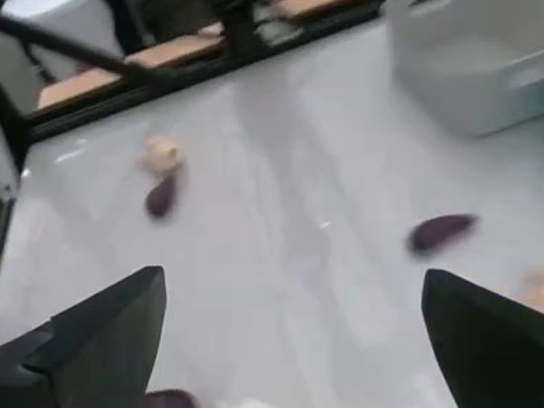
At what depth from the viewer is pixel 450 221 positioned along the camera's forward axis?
381 millimetres

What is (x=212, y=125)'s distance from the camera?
1.894 feet

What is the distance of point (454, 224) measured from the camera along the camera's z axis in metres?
0.380

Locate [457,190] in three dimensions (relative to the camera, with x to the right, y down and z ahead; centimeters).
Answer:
(17.0, -1.3, 41.9)

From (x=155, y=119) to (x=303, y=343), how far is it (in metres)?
0.399

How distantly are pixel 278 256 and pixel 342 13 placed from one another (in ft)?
1.459

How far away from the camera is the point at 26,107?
2.205 feet

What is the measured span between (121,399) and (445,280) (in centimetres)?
7.0

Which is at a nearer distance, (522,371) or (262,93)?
(522,371)

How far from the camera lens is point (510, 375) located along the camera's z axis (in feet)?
0.254

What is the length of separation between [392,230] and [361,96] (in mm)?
213

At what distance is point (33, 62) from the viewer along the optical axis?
2350mm

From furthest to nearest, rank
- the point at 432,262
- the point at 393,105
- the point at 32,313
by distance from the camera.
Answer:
the point at 393,105
the point at 32,313
the point at 432,262

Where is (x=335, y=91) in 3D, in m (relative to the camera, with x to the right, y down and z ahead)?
(0.079, -0.140, 0.567)

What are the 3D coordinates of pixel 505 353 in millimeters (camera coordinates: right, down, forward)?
(40, 26, 78)

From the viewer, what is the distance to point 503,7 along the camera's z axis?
0.524 m

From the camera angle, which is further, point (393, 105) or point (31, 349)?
point (393, 105)

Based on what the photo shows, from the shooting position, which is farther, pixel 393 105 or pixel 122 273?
pixel 393 105

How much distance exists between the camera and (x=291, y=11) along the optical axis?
722 millimetres

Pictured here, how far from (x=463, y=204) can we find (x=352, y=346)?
16.8 centimetres

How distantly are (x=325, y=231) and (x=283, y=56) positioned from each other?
345 millimetres

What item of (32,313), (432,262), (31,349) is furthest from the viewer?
(32,313)

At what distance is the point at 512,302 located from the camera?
89mm
